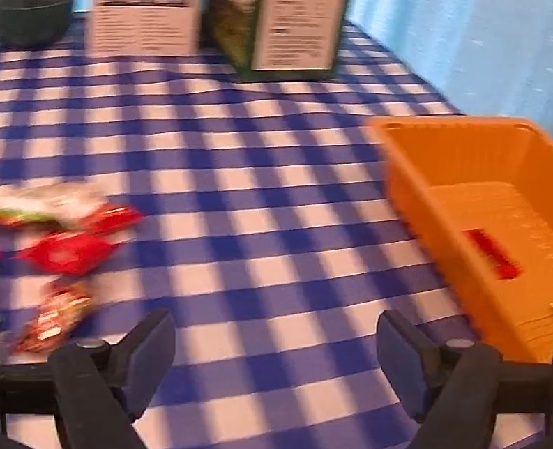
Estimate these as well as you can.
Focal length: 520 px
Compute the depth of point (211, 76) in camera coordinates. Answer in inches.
23.3 in.
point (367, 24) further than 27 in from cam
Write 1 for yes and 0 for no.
1
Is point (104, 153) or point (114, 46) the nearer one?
The closer one is point (104, 153).
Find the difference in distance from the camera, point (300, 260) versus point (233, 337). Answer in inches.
Around 2.5 in deeper.
